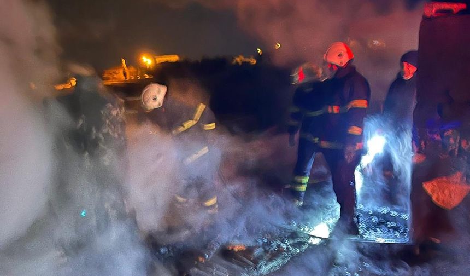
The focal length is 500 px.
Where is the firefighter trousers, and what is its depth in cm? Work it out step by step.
Position in the image: (336, 174)
Edges: (298, 146), (355, 210)
Apparent size = sqrt((355 - 298)^2 + (210 - 146)^2) = 86 px
True size ≈ 80.4 cm
Depth = focal length * true size / apparent size = 500 * 80.4 / 86 = 467.4 cm
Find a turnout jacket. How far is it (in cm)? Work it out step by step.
Position in the image: (333, 110)
Edges: (303, 138), (364, 78)
Apparent size = sqrt((364 - 303)^2 + (138 - 78)^2) = 86 px
True size ≈ 79.7 cm
Depth = focal length * true size / apparent size = 500 * 79.7 / 86 = 463.4 cm
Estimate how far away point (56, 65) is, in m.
4.674
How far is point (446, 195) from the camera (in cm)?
468.9
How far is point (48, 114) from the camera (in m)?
4.725
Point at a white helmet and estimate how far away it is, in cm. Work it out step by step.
Position in the image: (153, 96)
Edges: (144, 108), (161, 84)
Apparent size = sqrt((161 - 144)^2 + (108 - 84)^2) = 29 px
True size ≈ 28.0 cm
Depth = focal length * true size / apparent size = 500 * 28.0 / 29 = 482.8 cm
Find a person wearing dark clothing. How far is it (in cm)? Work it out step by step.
Position in the image: (335, 131)
Edges: (340, 223), (342, 42)
Apparent size = sqrt((342 - 340)^2 + (223 - 42)^2) = 181 px
True size ≈ 167.9 cm
Depth = focal length * true size / apparent size = 500 * 167.9 / 181 = 463.8 cm
